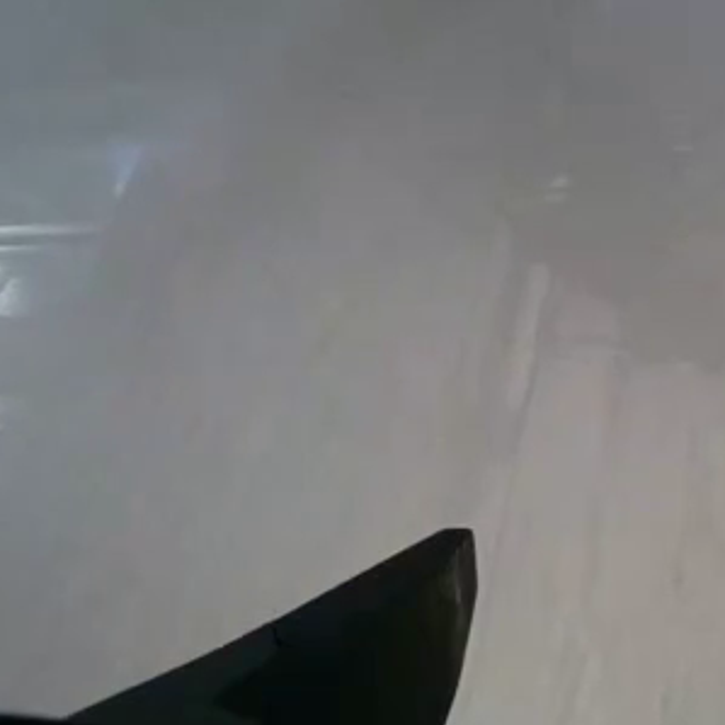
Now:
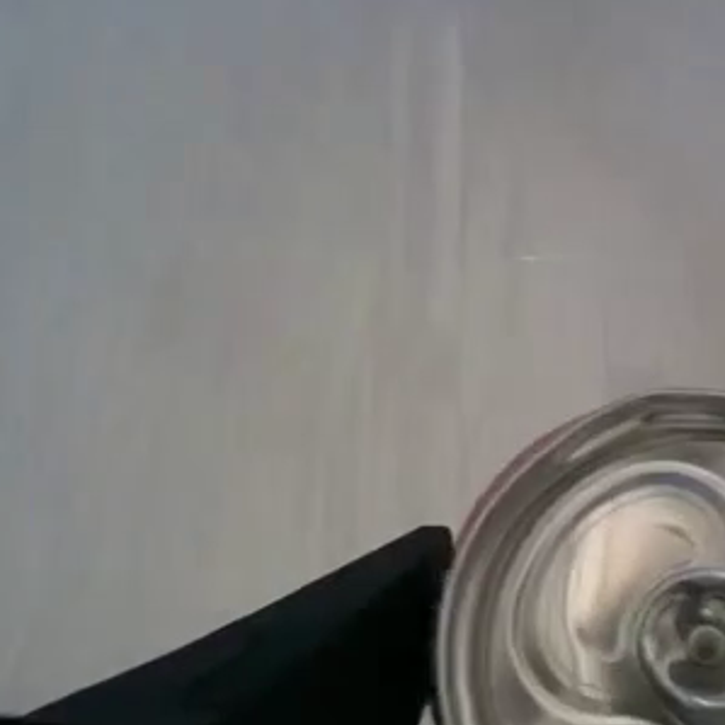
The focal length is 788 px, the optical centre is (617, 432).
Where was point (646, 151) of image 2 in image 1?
[244, 89]
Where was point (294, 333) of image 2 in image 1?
[5, 181]
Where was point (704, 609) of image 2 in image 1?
out of view
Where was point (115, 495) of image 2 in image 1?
out of view
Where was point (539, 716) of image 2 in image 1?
out of view
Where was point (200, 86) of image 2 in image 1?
[26, 51]
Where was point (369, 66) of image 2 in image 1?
[120, 42]
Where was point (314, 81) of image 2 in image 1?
[87, 49]
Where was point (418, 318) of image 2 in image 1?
[72, 176]
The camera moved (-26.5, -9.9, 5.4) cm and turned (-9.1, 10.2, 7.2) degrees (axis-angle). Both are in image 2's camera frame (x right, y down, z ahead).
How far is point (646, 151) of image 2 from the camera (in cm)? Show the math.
Same point in image 1: (244, 89)
Lens distortion: small
With the camera's turn undone = (244, 89) rotated by (9.1, -10.2, -7.2) degrees = (-52, -55)
Shift in x = -52 - 646 = -698 px
Pixels from centre = -52 - 617 = -669 px
Depth = (focal length * move right - pixels from centre * move ahead) / shift = (788 * (-26.5) - (-669) * 5.4) / (-698) = (-20882 - (-3612.6)) / (-698) = -17269.4 / (-698) = 24.7 cm
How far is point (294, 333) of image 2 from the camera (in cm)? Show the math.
Same point in image 1: (5, 181)
Lens distortion: too large to triangulate
Depth: about 23.1 cm
